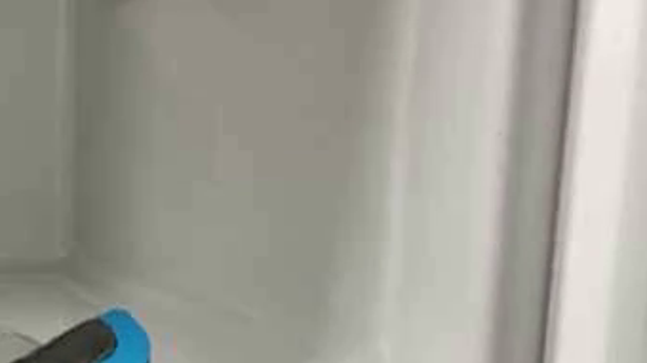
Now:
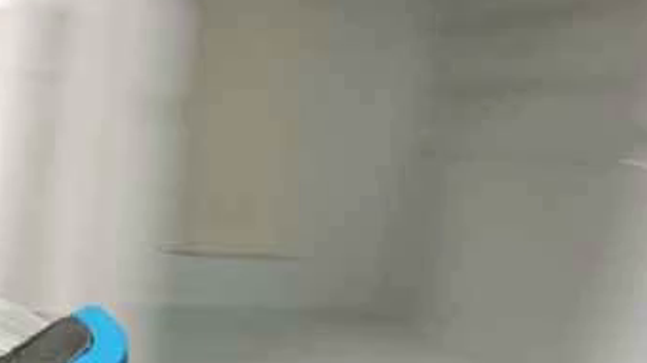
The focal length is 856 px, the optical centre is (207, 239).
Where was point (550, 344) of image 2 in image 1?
[288, 290]
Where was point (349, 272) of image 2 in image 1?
out of view
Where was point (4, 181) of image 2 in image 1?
out of view
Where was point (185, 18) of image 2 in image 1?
out of view
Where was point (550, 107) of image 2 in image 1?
out of view
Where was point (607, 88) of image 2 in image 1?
out of view
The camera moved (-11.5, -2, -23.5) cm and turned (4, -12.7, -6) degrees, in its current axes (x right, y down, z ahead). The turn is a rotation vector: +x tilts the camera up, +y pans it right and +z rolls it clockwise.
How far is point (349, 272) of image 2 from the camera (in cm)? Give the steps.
In image 1: out of view, so can't triangulate
Estimated depth ≈ 63.4 cm
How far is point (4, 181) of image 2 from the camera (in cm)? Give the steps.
In image 1: out of view, so can't triangulate
Estimated depth ≈ 36.8 cm
